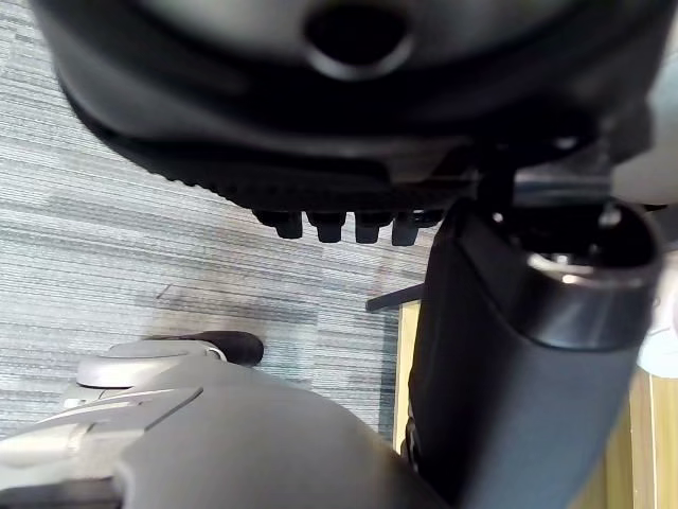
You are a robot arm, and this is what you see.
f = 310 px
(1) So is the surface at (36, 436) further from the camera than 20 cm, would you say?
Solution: no
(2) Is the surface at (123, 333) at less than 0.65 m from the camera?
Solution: yes
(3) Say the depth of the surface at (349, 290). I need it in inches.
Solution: 22.6 in
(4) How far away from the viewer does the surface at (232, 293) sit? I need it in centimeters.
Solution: 50.9 cm
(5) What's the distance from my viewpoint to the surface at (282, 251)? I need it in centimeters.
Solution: 54.1 cm
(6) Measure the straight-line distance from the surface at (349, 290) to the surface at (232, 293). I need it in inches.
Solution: 7.8 in
